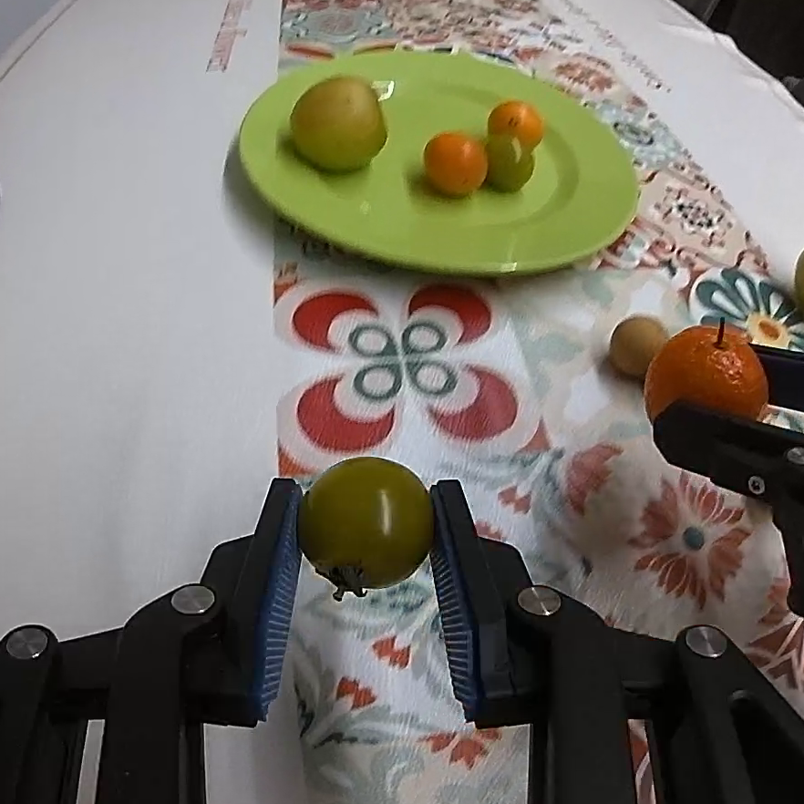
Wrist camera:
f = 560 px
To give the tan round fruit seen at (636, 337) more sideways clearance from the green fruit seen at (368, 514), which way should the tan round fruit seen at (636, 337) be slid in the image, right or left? right
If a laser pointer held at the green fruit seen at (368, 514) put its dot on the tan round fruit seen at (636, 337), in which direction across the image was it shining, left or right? right
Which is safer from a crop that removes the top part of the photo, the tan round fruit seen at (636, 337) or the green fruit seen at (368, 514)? the green fruit
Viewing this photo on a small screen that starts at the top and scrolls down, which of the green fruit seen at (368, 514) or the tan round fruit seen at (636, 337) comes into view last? the green fruit
